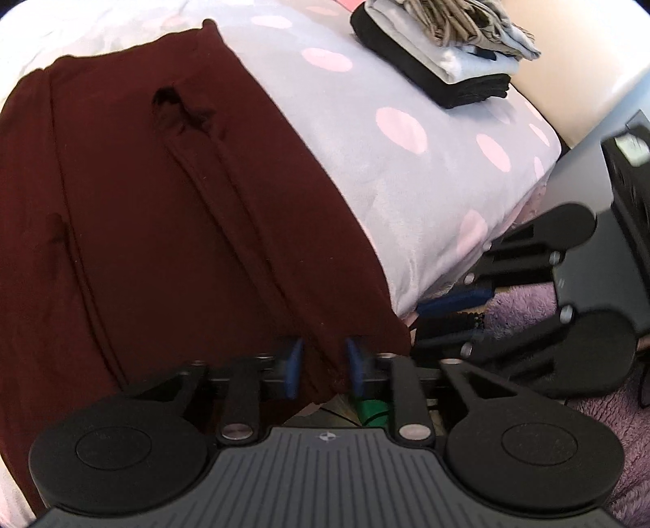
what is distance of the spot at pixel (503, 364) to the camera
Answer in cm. 15.9
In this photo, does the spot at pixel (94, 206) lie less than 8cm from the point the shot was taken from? No
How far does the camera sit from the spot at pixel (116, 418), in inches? 2.1
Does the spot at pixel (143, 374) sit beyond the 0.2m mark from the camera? No
